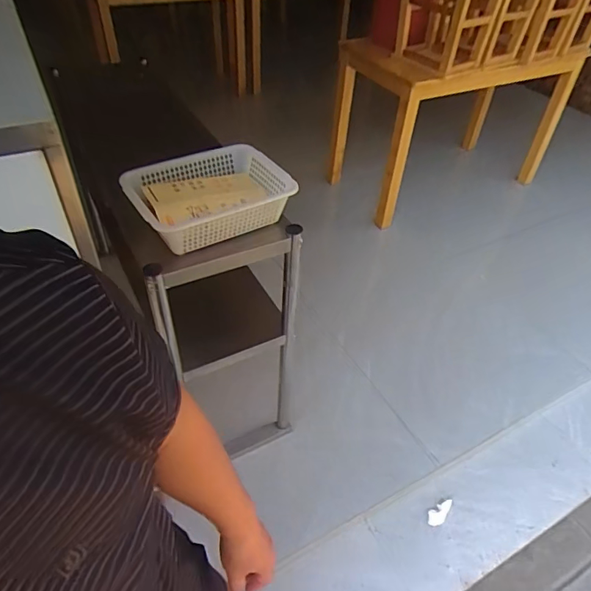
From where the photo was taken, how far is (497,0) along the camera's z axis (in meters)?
2.13

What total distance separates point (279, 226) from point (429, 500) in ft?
3.65

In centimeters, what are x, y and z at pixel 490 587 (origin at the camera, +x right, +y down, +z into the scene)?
(65.2, 97.7, 155.4)

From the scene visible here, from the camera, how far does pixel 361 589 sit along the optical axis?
135.2 centimetres

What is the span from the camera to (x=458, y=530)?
1512mm

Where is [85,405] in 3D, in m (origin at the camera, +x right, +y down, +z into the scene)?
(-0.106, 0.055, 0.235)

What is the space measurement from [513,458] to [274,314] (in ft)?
3.35

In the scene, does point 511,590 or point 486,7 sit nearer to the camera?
point 511,590

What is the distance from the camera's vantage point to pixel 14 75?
51.6 cm

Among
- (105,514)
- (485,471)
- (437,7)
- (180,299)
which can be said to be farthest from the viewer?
(437,7)

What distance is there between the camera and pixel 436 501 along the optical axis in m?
1.56

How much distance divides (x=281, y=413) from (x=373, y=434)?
388mm

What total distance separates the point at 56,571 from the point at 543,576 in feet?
5.96

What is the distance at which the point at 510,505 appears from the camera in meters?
1.57

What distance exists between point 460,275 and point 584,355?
0.72 metres

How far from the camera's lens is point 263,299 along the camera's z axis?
142.2 cm

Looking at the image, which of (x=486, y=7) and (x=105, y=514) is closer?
(x=105, y=514)

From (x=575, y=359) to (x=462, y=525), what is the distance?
3.147 ft

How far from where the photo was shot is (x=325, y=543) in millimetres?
1421

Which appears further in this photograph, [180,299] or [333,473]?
[333,473]

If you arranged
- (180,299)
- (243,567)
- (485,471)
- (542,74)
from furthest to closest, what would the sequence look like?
(542,74) → (485,471) → (180,299) → (243,567)

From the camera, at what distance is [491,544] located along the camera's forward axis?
4.870 ft

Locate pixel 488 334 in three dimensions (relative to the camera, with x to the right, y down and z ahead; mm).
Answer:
(903, 182, 2177)
